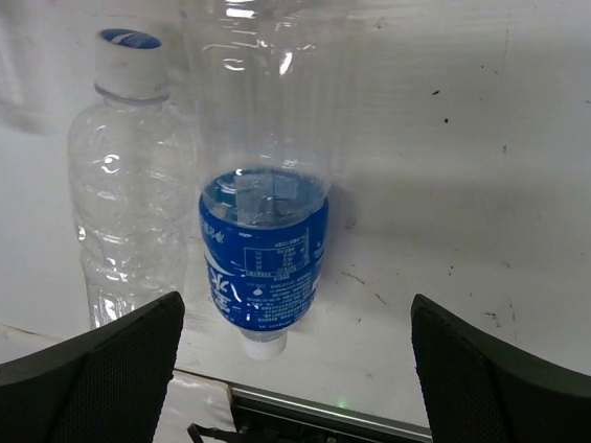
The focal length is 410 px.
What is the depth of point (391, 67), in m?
0.185
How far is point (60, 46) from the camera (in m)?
0.228
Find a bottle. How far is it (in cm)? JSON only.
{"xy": [130, 141], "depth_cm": 19.4}
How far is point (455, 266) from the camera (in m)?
0.235
